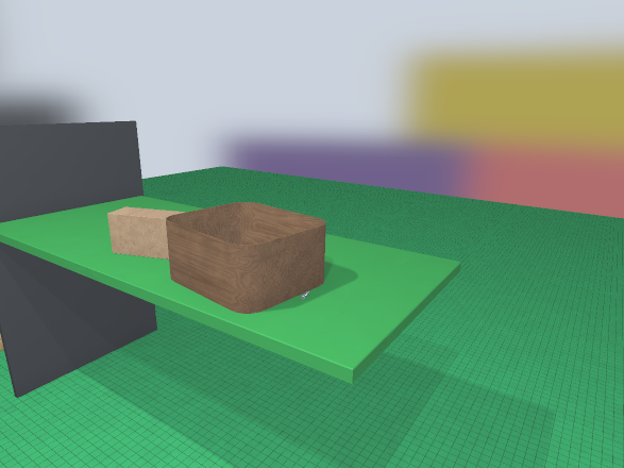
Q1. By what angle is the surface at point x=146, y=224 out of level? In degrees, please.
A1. 90°

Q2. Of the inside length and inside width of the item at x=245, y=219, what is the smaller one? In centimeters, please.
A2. 26.1 centimeters

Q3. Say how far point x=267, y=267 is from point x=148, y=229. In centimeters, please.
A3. 44.3 centimeters

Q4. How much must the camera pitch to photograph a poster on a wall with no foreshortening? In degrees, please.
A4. 17°

